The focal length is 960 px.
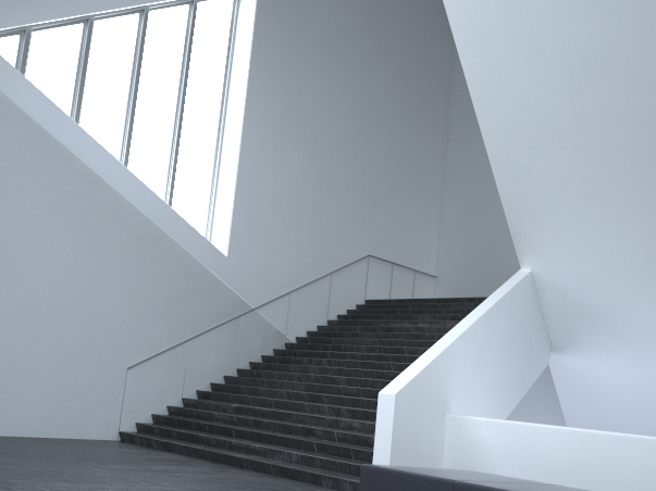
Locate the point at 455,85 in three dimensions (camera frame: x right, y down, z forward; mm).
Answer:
(3554, -4496, 27120)

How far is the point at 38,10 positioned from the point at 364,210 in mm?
10254

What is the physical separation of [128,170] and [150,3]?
3.26 m

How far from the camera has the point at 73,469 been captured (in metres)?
11.1

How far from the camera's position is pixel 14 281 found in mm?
15171

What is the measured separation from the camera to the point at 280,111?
68.5 feet

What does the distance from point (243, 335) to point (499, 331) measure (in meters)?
6.13

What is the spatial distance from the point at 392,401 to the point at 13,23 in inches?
341

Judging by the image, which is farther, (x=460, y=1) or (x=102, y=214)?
(x=102, y=214)

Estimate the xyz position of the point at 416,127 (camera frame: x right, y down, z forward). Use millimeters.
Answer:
(2328, -3133, 25658)

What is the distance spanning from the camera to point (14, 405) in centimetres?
1516

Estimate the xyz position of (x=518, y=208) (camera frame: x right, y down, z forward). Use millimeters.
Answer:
(3131, -624, 16092)

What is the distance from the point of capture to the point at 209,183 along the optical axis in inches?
782

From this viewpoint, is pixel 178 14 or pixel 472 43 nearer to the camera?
pixel 472 43

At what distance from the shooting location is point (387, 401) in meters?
11.9

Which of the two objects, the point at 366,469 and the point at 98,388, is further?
the point at 98,388

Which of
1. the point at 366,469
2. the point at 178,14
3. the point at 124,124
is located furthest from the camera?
the point at 178,14

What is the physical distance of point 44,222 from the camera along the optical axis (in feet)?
51.4

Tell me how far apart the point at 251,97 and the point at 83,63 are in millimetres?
4160

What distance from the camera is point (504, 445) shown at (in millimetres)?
12592

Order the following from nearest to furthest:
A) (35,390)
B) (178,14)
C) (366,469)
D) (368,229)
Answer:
(366,469)
(35,390)
(178,14)
(368,229)

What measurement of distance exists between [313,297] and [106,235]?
20.8 ft

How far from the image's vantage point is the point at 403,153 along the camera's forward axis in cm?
2509
